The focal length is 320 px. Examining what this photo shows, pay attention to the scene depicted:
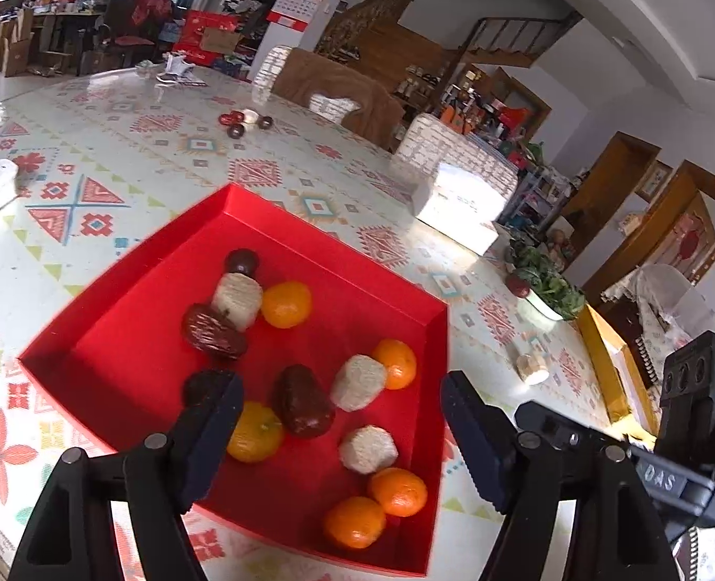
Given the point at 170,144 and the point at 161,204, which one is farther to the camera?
the point at 170,144

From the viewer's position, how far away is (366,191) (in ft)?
1.594

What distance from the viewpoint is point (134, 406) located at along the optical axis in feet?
0.451

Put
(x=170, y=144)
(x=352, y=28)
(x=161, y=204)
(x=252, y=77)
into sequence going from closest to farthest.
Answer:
(x=161, y=204), (x=170, y=144), (x=252, y=77), (x=352, y=28)

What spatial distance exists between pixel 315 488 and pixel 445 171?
47.3 centimetres

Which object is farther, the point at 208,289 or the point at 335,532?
the point at 208,289

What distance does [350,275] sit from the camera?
0.298m

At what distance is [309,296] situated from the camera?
0.223 m

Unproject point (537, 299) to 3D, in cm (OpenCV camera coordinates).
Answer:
(31.8, 1.6, 50.3)

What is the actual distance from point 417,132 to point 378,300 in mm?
783

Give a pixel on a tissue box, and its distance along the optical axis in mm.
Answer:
(464, 202), 490 mm

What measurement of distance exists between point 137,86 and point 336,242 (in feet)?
1.790

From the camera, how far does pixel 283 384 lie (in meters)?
0.183

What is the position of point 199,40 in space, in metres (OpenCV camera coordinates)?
(-1.238, -2.010, 1.750)

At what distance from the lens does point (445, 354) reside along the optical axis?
250 mm

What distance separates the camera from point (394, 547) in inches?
5.87

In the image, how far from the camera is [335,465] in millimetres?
176

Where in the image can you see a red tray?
[82,338]

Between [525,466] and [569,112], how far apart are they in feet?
17.903
